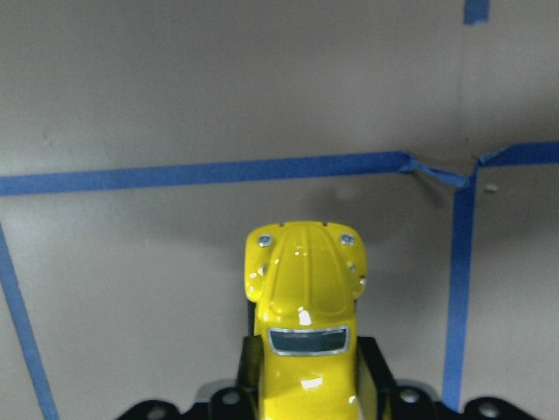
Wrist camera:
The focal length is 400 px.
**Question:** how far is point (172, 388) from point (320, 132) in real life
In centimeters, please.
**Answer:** 17.2cm

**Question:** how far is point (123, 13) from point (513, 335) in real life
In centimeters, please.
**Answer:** 25.0cm

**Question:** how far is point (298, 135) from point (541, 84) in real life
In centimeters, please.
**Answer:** 11.0cm

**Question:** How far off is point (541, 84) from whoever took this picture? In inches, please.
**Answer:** 7.0in

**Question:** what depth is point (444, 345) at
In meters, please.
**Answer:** 0.220m

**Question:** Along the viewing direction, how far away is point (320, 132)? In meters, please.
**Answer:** 0.189m

